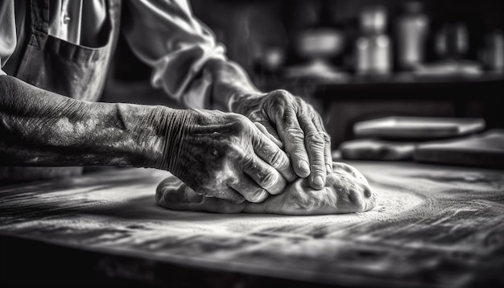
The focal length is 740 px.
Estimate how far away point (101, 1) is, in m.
1.138
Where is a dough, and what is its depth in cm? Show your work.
Pixel: (284, 203)
Edge pixels: (157, 201), (374, 193)
Size in the image = √((374 − 157)² + (201 − 193)²) = 217 px
True size ≈ 26.0 cm
Distance = focal length × true size / size in the image = 740 × 26.0 / 217 = 88.7 cm
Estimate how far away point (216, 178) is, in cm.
83.2
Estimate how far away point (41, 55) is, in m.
1.036
